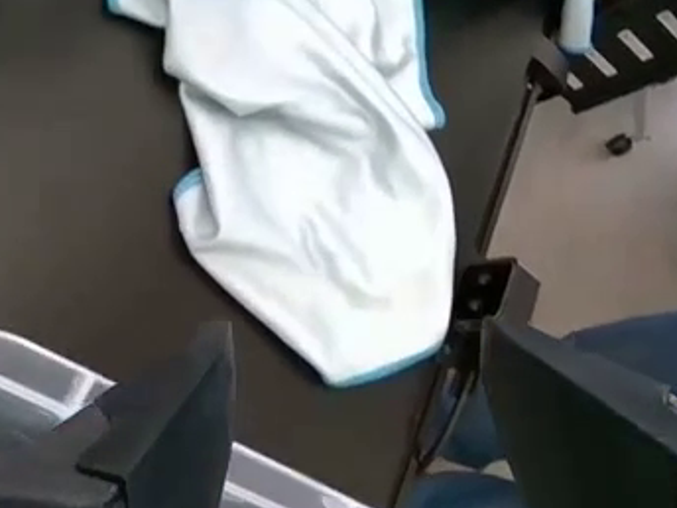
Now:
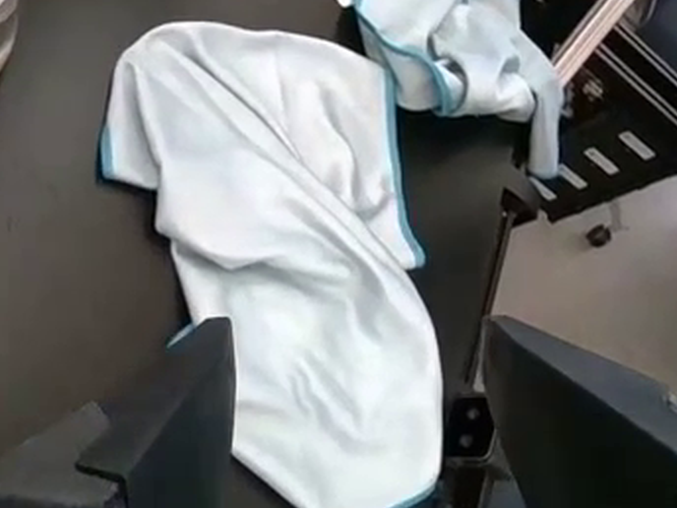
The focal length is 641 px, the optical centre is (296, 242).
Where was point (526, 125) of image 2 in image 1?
out of view
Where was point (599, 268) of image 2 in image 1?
[616, 177]
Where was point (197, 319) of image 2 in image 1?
[206, 164]
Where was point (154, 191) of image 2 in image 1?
[162, 29]
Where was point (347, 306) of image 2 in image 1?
[361, 160]
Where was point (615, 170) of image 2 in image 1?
[648, 56]
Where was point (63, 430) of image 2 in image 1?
on the gripper
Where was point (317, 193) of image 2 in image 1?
[336, 42]
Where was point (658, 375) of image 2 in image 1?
[664, 285]
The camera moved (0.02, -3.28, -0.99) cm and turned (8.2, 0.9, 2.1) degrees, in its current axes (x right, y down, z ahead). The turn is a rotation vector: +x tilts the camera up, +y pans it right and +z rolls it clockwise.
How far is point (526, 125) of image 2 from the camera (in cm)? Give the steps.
Match in image 1: out of view, so can't triangulate
Depth by eye ≈ 54.2 cm
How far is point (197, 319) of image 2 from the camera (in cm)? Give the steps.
Match in image 1: (206, 164)
Lens distortion: small
With the camera's turn undone = (206, 164) rotated by (-8.2, -0.9, -2.1) degrees = (195, 260)
Disparity in y = 260 - 319 = -59 px
Pixels from centre = 260 - 242 = 18 px
Depth = (focal length · move down - pixels from centre · move ahead) / disparity = (641 · (-3.28) - 18 · (-0.99)) / (-59) = (-2102.48 - (-17.82)) / (-59) = -2084.66 / (-59) = 35.3 cm
